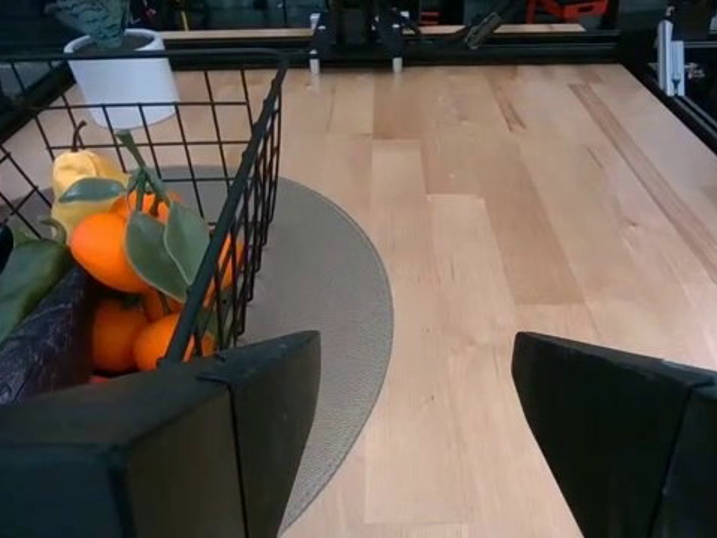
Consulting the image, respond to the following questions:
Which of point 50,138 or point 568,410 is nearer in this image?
point 568,410

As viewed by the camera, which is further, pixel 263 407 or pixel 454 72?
pixel 454 72

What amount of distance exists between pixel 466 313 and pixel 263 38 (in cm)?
56.4

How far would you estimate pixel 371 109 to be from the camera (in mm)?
548

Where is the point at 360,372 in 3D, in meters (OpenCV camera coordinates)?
(0.001, 0.058, 0.270)

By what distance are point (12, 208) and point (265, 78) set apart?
35.1 cm

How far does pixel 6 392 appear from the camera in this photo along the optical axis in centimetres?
18.3

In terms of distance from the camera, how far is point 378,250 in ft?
1.204

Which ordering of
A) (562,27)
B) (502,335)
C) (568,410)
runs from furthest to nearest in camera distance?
1. (562,27)
2. (502,335)
3. (568,410)

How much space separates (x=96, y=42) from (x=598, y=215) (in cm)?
52.2

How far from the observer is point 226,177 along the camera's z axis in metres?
0.418

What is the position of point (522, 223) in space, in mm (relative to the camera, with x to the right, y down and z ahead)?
(131, -36, 381)

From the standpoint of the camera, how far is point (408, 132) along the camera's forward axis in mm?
504

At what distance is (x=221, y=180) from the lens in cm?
43.2

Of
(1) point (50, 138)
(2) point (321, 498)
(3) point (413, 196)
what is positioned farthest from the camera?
(1) point (50, 138)

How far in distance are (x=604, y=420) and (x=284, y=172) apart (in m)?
0.415

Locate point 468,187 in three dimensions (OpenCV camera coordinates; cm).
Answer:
(9.6, -7.1, 42.1)

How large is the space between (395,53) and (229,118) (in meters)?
0.235

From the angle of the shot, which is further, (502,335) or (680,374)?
(502,335)

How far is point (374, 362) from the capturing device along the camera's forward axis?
0.906ft

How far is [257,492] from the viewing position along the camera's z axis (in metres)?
0.071

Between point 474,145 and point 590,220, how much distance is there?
0.488 ft

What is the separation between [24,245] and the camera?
0.807ft
